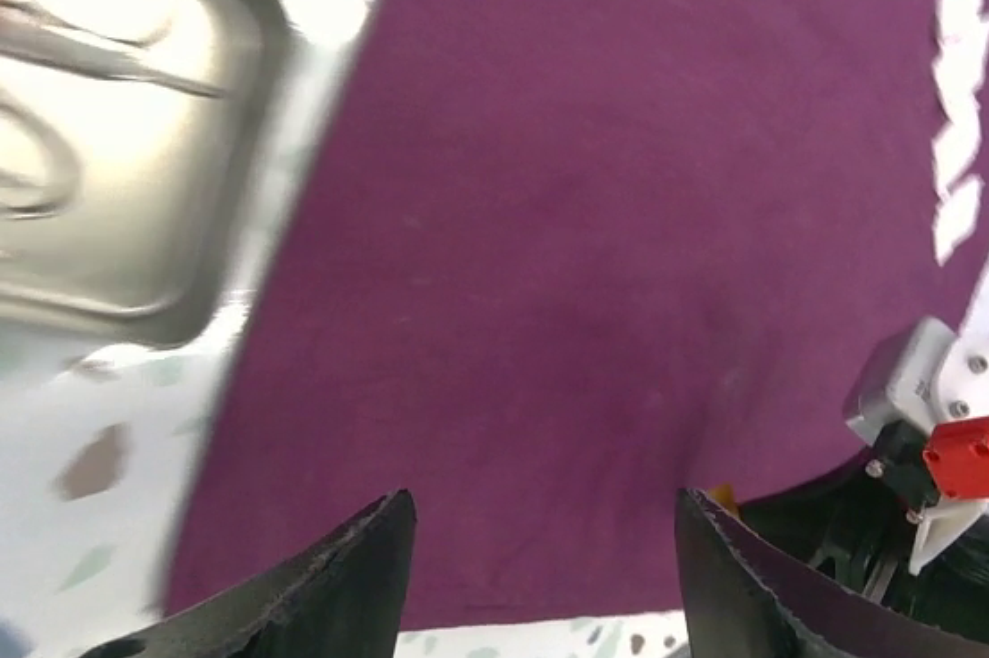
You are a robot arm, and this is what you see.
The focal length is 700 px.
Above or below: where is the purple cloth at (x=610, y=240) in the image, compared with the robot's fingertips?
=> above
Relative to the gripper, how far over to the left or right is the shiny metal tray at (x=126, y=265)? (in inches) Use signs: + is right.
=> -4.2
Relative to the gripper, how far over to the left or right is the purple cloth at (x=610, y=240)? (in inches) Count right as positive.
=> 0.8
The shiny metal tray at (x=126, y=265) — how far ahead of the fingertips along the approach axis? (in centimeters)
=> 5.8
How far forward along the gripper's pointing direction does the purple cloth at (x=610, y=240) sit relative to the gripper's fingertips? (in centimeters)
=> 15.5
